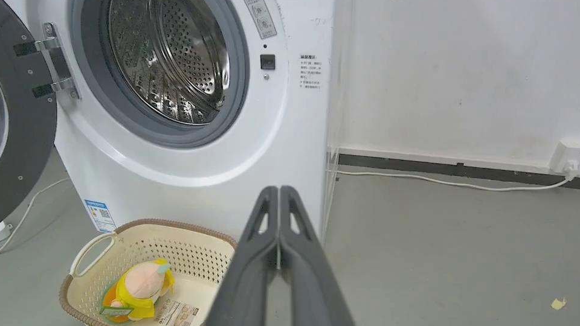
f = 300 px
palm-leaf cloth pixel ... Not in this picture.
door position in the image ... <26, 139>
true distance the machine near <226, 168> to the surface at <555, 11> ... 89.4 cm.
